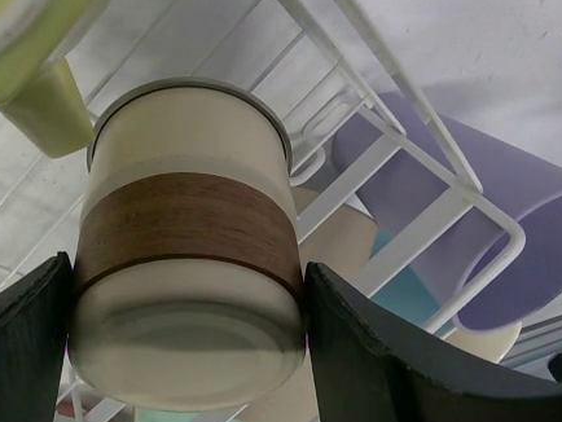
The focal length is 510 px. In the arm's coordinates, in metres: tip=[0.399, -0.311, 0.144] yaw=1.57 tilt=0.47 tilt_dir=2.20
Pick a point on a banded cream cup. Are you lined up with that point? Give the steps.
Banded cream cup: pixel (188, 216)
Where the gripper would land: (191, 266)
Gap right in the picture ~ -0.005 m
Gap up in the picture ~ 0.028 m
Picture right, in the arm's axes = (cos(yaw), sin(yaw)) = (cos(1.57), sin(1.57)) = (0.001, 1.000)
Picture up, in the arm's axes = (-sin(yaw), cos(yaw)) = (-1.000, 0.001)
Move = gap right * picture right + gap up * picture up = -0.005 * (0.001, 1.000) + 0.028 * (-1.000, 0.001) = (-0.028, -0.005) m
New position = tip + move = (0.399, -0.311) + (-0.028, -0.005) = (0.371, -0.316) m
Distance to move = sqrt((-0.028)**2 + (-0.005)**2) = 0.028 m
Lined up (within 0.02 m)? 0.028 >= 0.02, so no
